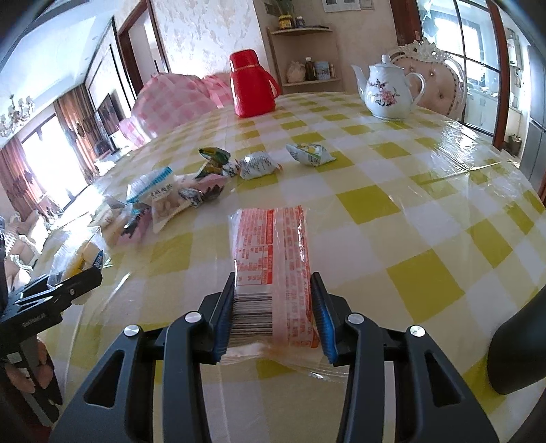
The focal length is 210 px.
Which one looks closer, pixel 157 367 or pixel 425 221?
pixel 157 367

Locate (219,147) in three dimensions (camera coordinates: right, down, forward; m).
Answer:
(-0.126, -0.181, 0.443)

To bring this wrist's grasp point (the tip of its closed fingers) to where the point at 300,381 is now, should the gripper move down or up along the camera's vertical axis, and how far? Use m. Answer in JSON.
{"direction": "down", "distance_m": 0.061}

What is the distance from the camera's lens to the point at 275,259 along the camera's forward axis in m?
0.11

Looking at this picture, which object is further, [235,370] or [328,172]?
[328,172]

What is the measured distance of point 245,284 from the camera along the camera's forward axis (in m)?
0.10

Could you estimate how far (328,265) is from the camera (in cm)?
16.7

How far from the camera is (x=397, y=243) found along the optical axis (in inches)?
6.51

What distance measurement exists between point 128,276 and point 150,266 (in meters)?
0.03

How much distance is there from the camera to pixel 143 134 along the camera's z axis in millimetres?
1007

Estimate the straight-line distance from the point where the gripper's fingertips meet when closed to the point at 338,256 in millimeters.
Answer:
69

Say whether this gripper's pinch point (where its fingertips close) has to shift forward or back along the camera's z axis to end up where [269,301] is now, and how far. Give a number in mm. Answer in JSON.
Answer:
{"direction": "back", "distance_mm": 33}

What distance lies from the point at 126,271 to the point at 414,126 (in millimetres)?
606

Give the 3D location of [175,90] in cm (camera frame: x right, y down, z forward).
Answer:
(-62.9, -86.1, 101.6)

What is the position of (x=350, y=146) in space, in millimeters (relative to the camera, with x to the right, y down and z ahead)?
(130, -137, 324)

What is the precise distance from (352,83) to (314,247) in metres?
1.37

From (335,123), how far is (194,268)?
42.4 cm

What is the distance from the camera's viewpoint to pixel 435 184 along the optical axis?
0.21 metres

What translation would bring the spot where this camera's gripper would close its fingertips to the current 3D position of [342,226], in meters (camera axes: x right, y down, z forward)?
(0.065, -0.037, 0.067)

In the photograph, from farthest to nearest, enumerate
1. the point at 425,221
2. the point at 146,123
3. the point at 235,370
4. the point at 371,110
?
the point at 146,123 → the point at 371,110 → the point at 425,221 → the point at 235,370

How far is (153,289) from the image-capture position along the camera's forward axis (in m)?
0.18

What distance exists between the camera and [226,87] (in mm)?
1183

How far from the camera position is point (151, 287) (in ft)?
0.60

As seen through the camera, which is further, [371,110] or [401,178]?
[371,110]

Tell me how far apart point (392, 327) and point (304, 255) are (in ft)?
0.28

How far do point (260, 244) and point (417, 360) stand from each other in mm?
93

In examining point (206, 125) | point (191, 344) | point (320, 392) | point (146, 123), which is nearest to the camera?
point (191, 344)
